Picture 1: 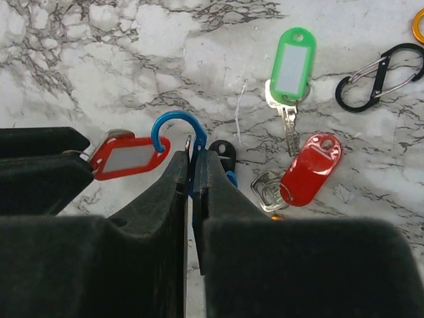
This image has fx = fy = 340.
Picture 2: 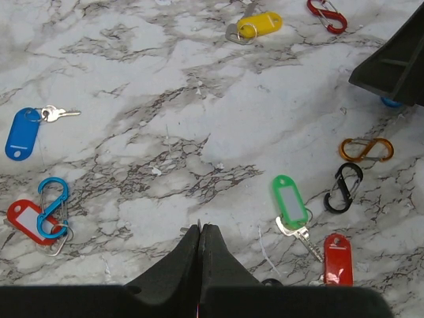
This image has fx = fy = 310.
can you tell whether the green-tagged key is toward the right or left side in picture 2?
Right
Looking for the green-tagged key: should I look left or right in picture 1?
Right
